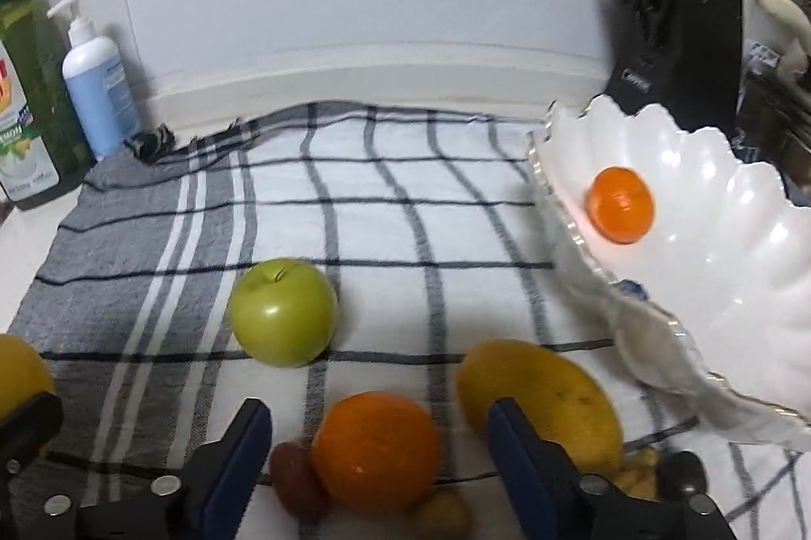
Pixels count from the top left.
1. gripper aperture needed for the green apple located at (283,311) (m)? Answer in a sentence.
Side to side, the width of the green apple located at (283,311) is about 0.048 m.
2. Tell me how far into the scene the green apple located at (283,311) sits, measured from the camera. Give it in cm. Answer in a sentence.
The distance between the lens and the green apple located at (283,311) is 16.0 cm.
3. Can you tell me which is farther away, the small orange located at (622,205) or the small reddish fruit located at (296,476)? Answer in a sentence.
Comparing the small reddish fruit located at (296,476) and the small orange located at (622,205), the more distant object is the small orange.
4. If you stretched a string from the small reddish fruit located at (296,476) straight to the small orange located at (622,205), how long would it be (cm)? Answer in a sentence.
The actual distance between the small reddish fruit located at (296,476) and the small orange located at (622,205) is close to 22.5 cm.
